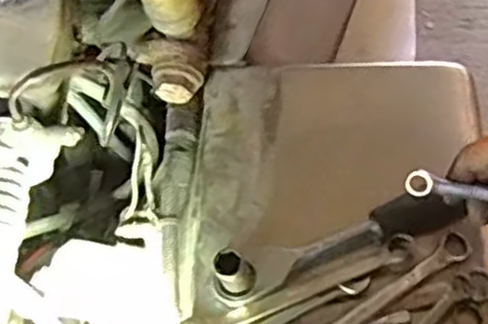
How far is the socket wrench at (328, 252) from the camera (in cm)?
57.3
